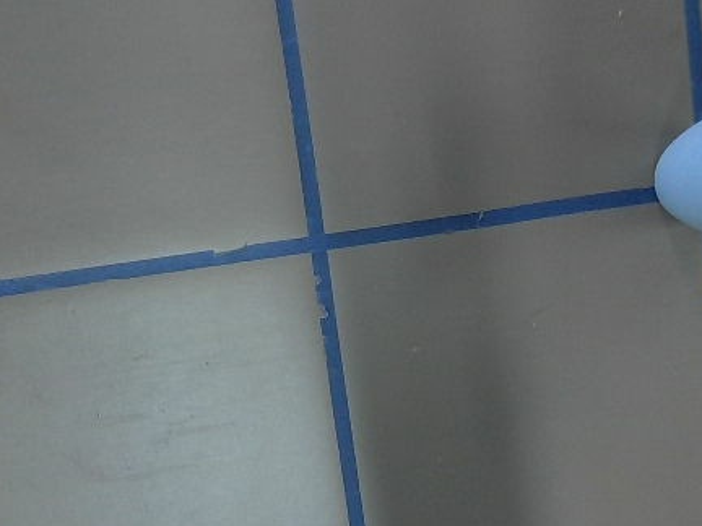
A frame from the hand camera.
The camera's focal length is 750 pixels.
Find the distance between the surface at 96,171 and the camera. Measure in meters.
0.457 meters

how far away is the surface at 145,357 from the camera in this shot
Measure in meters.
0.464 meters

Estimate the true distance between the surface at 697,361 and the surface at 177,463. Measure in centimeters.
33.4 centimeters

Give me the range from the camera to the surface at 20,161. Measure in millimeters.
455 millimeters

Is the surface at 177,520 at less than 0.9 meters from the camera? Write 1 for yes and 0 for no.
1

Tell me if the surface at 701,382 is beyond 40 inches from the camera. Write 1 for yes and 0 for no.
0

